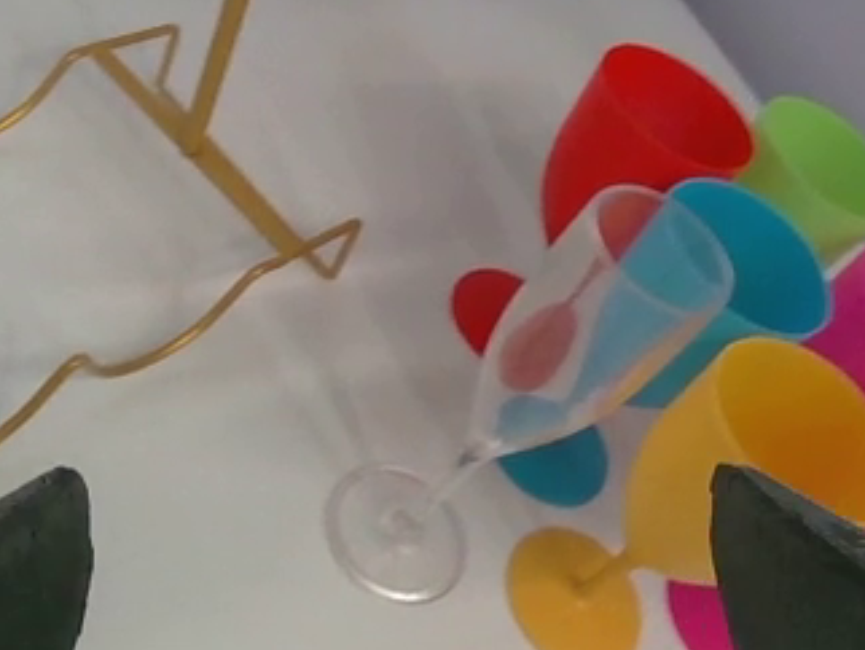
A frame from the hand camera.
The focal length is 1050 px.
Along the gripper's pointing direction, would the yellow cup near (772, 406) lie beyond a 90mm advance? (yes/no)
yes
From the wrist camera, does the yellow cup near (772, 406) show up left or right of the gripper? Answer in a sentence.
The side of the gripper that the yellow cup near (772, 406) is on is the right.
